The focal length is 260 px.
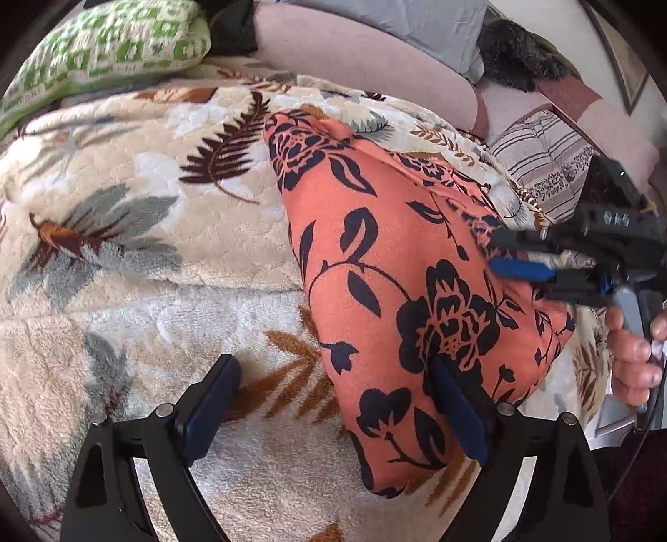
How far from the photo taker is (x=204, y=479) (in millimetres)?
76

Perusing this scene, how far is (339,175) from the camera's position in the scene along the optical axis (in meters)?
0.124

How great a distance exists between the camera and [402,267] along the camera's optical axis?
0.339 ft

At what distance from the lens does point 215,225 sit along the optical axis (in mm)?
155

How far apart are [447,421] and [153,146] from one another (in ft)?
0.992

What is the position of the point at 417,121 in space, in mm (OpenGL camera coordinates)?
(184, 359, -451)

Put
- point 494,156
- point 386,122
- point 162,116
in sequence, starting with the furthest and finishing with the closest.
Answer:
1. point 494,156
2. point 386,122
3. point 162,116

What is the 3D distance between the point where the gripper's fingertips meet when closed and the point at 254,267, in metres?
0.063

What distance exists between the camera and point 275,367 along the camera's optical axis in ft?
0.391

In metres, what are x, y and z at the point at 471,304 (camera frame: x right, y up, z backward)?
(0.072, -0.009, -0.119)

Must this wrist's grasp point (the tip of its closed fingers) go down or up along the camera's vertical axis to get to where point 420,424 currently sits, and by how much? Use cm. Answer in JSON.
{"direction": "down", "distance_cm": 1.9}

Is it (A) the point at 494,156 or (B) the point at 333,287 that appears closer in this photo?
(B) the point at 333,287

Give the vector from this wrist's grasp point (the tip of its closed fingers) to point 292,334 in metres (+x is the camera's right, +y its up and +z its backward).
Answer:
(-0.021, 0.010, -0.001)

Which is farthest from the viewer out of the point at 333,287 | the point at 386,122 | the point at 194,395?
the point at 386,122

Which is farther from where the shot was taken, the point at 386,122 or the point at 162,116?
the point at 386,122

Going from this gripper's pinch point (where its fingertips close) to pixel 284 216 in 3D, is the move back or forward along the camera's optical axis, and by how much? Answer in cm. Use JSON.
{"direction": "forward", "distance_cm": 5.0}

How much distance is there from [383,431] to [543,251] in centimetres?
17.6

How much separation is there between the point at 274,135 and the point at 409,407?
19.6 cm

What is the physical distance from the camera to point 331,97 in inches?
14.37

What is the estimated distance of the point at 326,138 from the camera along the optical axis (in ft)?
0.486

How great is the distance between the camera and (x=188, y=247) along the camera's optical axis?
0.448ft

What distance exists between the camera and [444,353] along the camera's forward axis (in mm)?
106

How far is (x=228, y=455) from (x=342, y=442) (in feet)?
0.177

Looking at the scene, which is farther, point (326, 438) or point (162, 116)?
point (162, 116)

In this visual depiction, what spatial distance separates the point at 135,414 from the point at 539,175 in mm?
848

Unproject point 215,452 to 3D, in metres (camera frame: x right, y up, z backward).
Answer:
(-0.051, -0.072, -0.085)

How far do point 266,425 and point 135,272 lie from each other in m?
0.101
